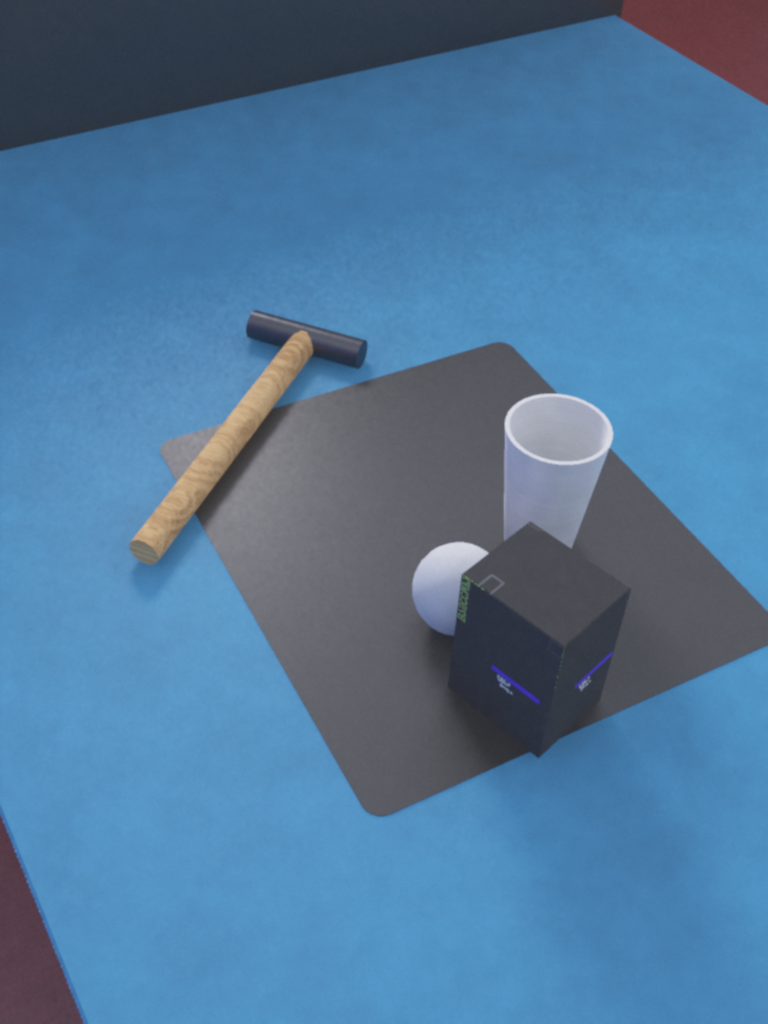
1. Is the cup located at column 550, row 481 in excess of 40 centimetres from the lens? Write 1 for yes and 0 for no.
1
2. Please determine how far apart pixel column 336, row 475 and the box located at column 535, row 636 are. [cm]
Around 30.5 centimetres.
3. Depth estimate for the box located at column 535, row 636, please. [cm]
Around 70.8 centimetres.
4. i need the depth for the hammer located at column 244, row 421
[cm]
Around 97.2 centimetres.
